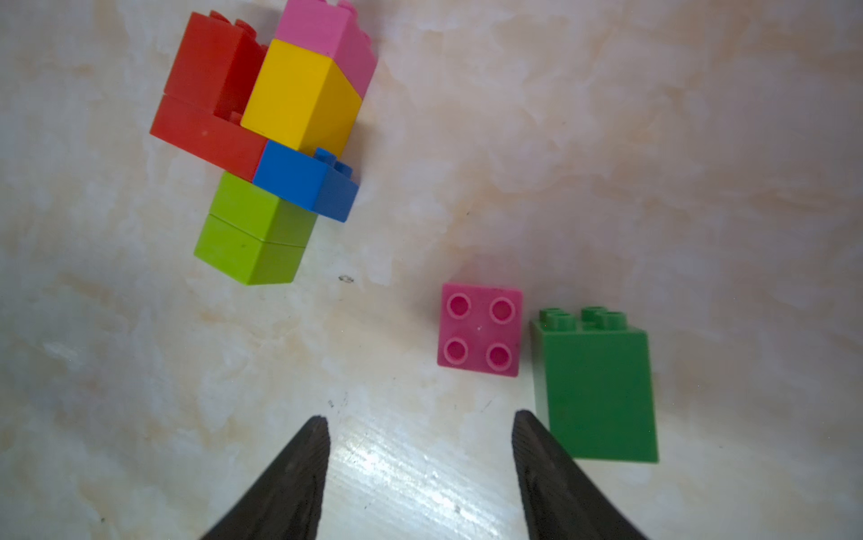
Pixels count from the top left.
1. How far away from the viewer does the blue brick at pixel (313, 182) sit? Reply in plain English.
About 0.125 metres.
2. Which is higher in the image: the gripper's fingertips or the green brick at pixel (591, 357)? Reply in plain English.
In the image, the green brick at pixel (591, 357) appears higher than the gripper's fingertips.
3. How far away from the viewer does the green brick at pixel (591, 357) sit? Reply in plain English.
About 0.100 metres.
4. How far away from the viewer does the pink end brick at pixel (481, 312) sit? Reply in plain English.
About 0.118 metres.
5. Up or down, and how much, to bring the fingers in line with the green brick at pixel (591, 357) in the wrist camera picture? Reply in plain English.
0.016 metres up in the wrist view.
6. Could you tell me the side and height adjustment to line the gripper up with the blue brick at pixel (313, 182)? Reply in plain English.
Jog 0.045 metres left and 0.059 metres up.
